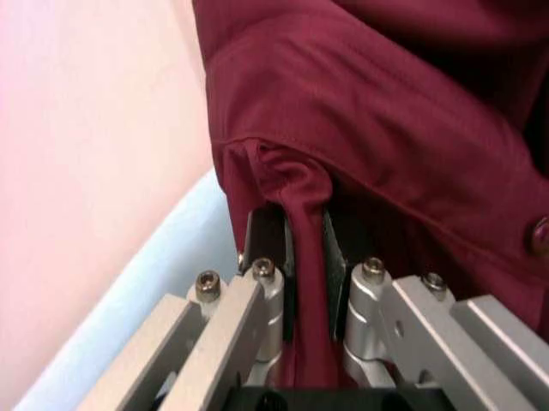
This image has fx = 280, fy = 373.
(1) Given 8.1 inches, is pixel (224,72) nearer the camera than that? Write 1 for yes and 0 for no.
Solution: 1
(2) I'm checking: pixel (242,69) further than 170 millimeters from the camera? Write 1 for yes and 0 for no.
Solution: 0
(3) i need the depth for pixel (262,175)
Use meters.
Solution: Roughly 0.124 meters
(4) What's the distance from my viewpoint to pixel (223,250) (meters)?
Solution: Roughly 0.561 meters
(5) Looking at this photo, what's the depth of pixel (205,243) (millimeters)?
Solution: Roughly 534 millimeters
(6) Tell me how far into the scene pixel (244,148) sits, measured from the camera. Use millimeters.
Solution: Roughly 132 millimeters
